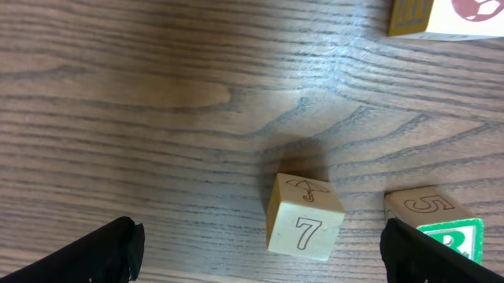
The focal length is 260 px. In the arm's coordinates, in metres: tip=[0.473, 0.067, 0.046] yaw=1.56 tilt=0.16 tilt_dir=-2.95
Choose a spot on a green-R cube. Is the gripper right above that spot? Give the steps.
Green-R cube: pixel (439, 222)
Where the gripper would land: (254, 177)
Gap right in the picture ≈ 0.084 m
Gap up in the picture ≈ -0.008 m
Picture right, in the arm's axes = (cos(yaw), sin(yaw)) = (cos(1.56), sin(1.56)) = (0.011, 1.000)
Picture up, in the arm's axes = (-sin(yaw), cos(yaw)) = (-1.000, 0.011)
Move = gap right · picture right + gap up · picture up = 0.084 · (0.011, 1.000) + (-0.008) · (-1.000, 0.011) = (0.009, 0.084) m
Target = tip + move = (0.473, 0.067) + (0.009, 0.084) = (0.482, 0.151) m
Distance to move = √(0.009² + 0.084²) = 0.084 m
Lined up (within 0.02 m)? 0.084 ≥ 0.02, so no
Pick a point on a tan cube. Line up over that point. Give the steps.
Tan cube: pixel (306, 216)
Where the gripper would land: (254, 177)
Gap right in the picture ≈ 0.024 m
Gap up in the picture ≈ -0.005 m
Picture right, in the arm's axes = (cos(yaw), sin(yaw)) = (cos(1.56), sin(1.56)) = (0.011, 1.000)
Picture up, in the arm's axes = (-sin(yaw), cos(yaw)) = (-1.000, 0.011)
Move = gap right · picture right + gap up · picture up = 0.024 · (0.011, 1.000) + (-0.005) · (-1.000, 0.011) = (0.005, 0.024) m
Target = tip + move = (0.473, 0.067) + (0.005, 0.024) = (0.478, 0.091) m
Distance to move = √(0.005² + 0.024²) = 0.025 m
Lined up to begin with (within 0.02 m)? 0.025 ≥ 0.02, so no
